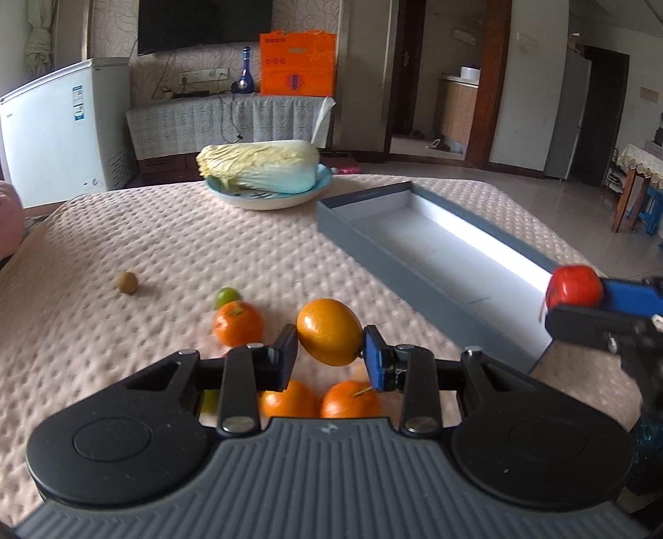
The orange fruit located at [330, 332]: how wide? No need to be exact.
Answer:
about 3cm
farther from camera: the green fruit located at [226, 294] or the orange fruit located at [330, 332]?
Answer:
the green fruit
